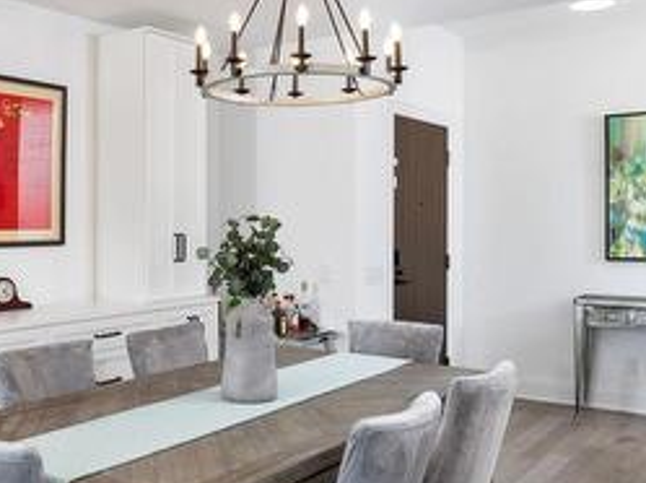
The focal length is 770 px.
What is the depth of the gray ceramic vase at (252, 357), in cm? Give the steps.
Endpoints: (249, 299), (249, 403)
Actual size ≈ 34.8 cm
Apparent size = 403 − 299 = 104 px
Distance from the camera = focal length × actual size / apparent size = 770 × 34.8 / 104 = 257.7 cm
